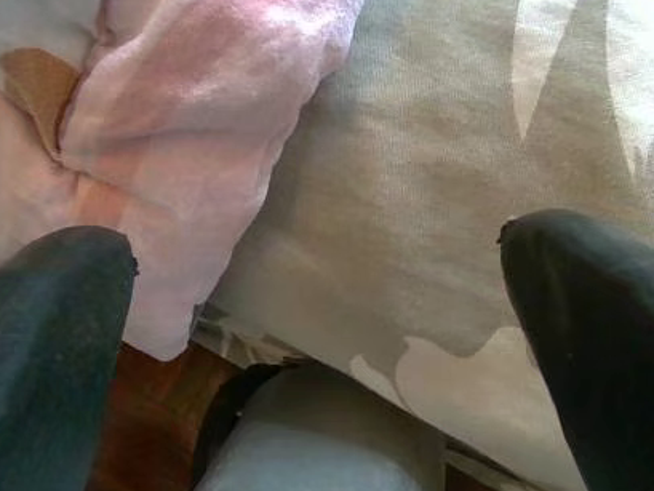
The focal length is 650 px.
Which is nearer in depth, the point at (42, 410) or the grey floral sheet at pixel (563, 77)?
The point at (42, 410).
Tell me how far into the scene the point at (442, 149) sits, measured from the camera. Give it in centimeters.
14.0 cm.
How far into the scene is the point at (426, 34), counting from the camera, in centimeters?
13.7 cm.
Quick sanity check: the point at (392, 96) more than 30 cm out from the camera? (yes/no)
No.
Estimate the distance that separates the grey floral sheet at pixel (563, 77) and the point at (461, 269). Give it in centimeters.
4.6 cm.
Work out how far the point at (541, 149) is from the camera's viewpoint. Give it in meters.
0.133 m.
